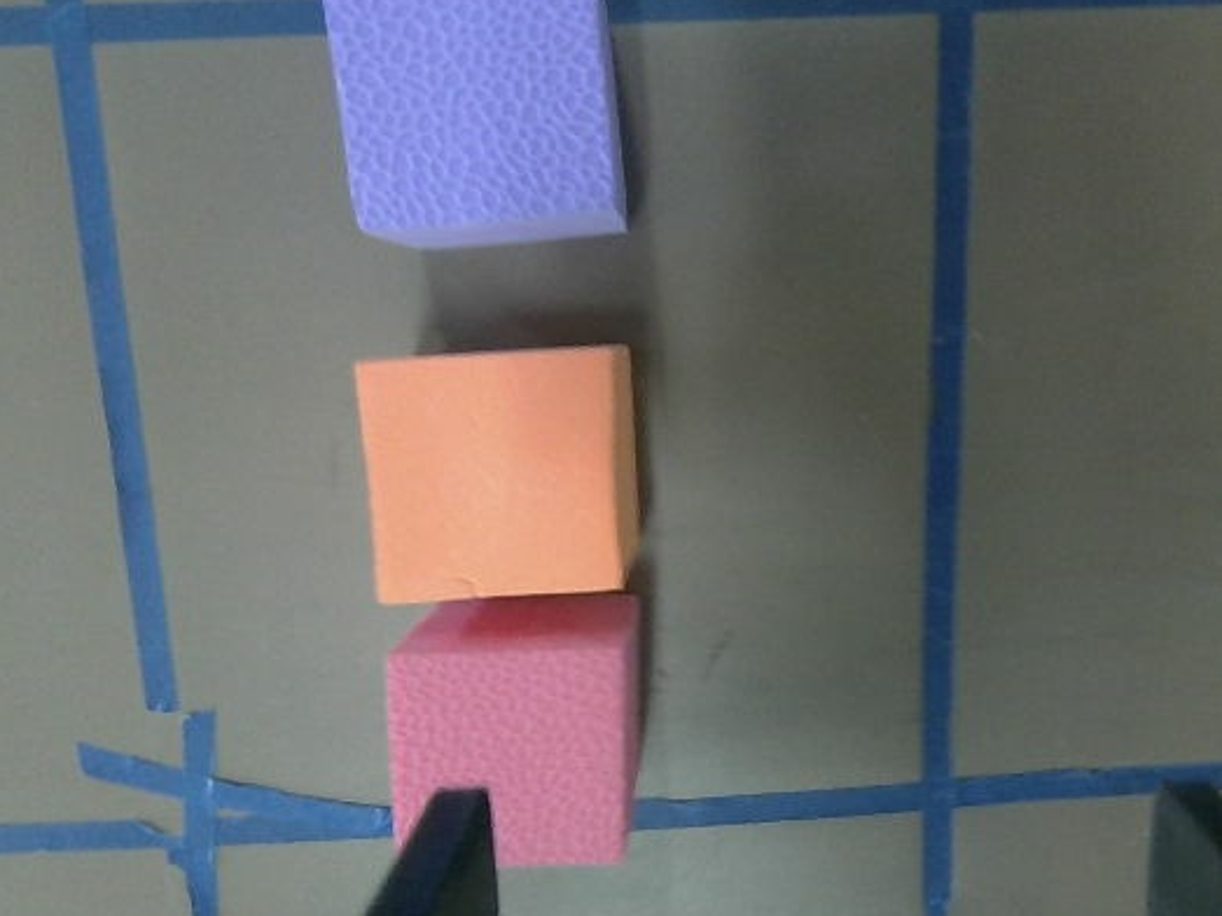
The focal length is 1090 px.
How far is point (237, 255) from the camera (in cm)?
30.6
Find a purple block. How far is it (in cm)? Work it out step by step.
Pixel: (477, 89)
Edges: (341, 121), (613, 97)
Apparent size = sqrt((613 - 341)^2 + (121 - 97)^2) = 273 px
Actual size: about 6.0 cm
Depth = focal length * actual size / apparent size = 1090 * 6.0 / 273 = 24.0 cm
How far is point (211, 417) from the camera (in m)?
0.32
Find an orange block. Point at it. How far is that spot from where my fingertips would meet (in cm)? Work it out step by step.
Where the fingertips would meet: at (822, 808), depth: about 15.9 cm
Orange block: at (498, 452), depth: about 26.2 cm
Forward = object depth - fingertip depth = 26.2 - 15.9 = 10.3 cm
Right of the fingertips: about -7.0 cm
Down from the fingertips: about -6.1 cm
Total distance = sqrt(forward^2 + right^2 + down^2) = sqrt(10.3^2 + (-7.0)^2 + (-6.1)^2) = 13.9 cm
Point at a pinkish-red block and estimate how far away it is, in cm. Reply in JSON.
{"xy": [515, 692], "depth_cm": 27.9}
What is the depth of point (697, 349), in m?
0.32
